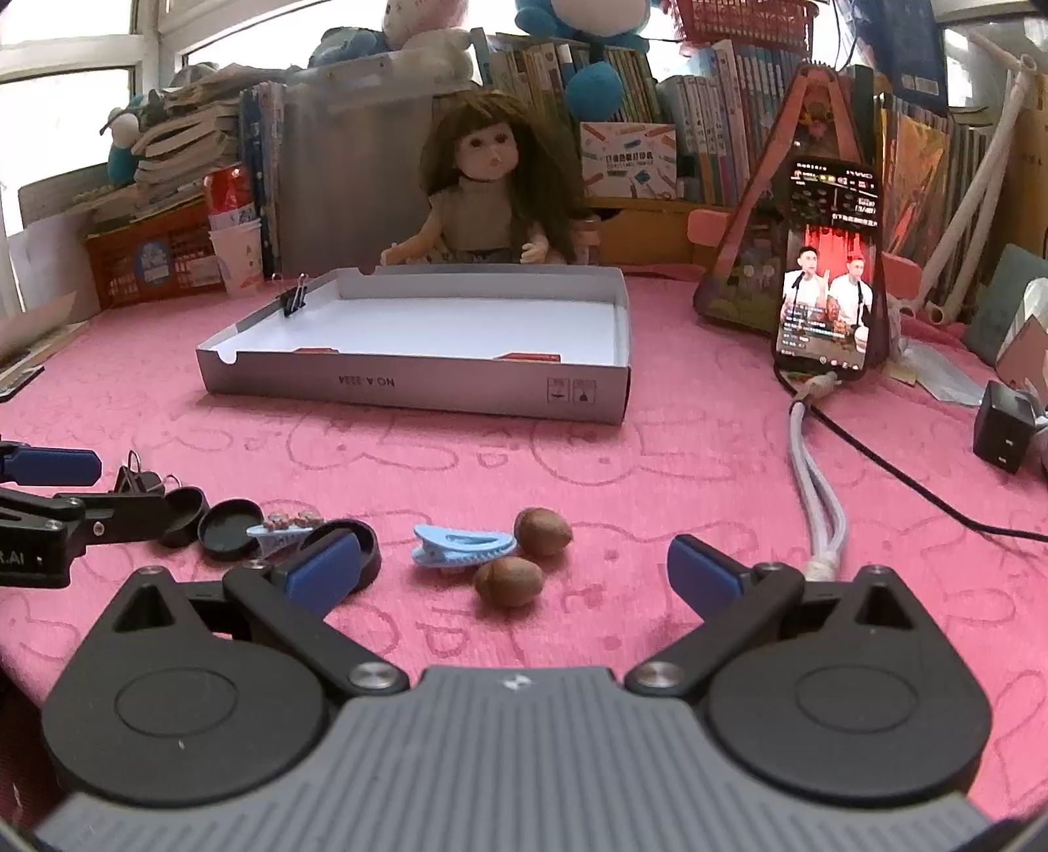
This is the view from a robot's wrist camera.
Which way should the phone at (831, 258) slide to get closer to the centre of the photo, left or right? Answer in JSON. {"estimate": "left"}
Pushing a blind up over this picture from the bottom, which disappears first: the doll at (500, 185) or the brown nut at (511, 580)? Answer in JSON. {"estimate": "the brown nut"}
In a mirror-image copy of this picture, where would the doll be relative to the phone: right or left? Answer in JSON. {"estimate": "right"}
